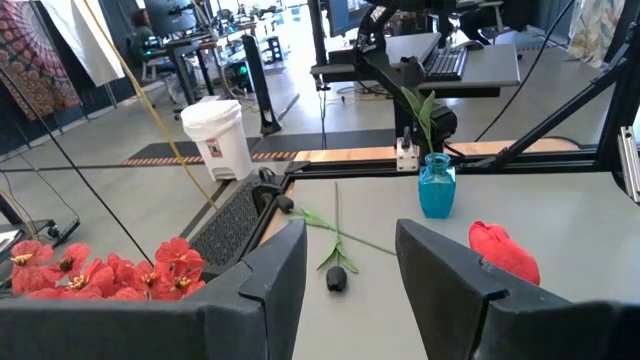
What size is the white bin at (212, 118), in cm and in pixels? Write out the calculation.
Physical size ≈ 61.5 cm
Opposite edges: (209, 101), (224, 178)
Size in the image = √((224 - 209)² + (178 - 101)²) = 78 px
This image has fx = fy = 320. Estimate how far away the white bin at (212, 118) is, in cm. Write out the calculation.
Distance from the camera = focal length · physical size / size in the image = 320 · 61.5 / 78 = 252.3 cm
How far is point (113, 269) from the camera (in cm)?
20.7
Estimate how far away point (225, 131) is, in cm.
241.9
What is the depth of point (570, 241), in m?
0.55
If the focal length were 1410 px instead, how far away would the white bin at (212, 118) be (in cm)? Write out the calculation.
Distance from the camera = focal length · physical size / size in the image = 1410 · 61.5 / 78 = 1111.7 cm
